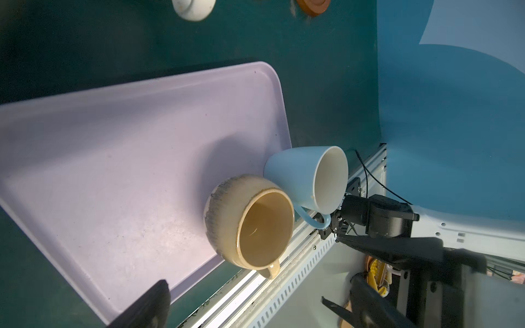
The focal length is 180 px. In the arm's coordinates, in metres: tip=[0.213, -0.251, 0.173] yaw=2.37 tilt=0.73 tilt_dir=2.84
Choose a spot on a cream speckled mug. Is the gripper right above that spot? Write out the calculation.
Cream speckled mug: at (259, 231)
Going straight down, the gripper lands at: (172, 209)
Error right in the image ≈ 0.098 m
Error up in the image ≈ -0.038 m
Image right, in the arm's axes = (cos(yaw), sin(yaw)) = (cos(2.37), sin(2.37)) = (-0.717, 0.697)
Image up, in the arm's axes = (-sin(yaw), cos(yaw)) = (-0.697, -0.717)
Move = error right × image right + error up × image up = 0.098 × (-0.717, 0.697) + (-0.038) × (-0.697, -0.717) = (-0.044, 0.096) m
Target = tip + move = (0.213, -0.251) + (-0.044, 0.096) = (0.169, -0.155) m
Length of the move = √((-0.044)² + 0.096²) = 0.106 m
Lined up (within 0.02 m)? 0.106 ≥ 0.02, so no
